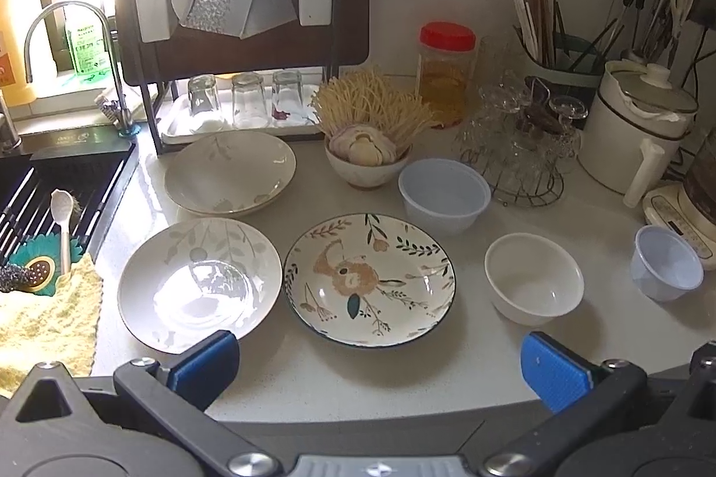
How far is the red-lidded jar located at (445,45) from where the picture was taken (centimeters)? 64.8 cm
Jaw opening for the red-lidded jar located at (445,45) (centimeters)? 8.7 cm
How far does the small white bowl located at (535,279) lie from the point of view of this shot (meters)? 0.508 m
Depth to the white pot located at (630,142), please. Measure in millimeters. 596 mm
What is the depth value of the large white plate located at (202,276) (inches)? 18.5 in
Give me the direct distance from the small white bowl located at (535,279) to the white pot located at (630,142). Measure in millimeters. 297 mm
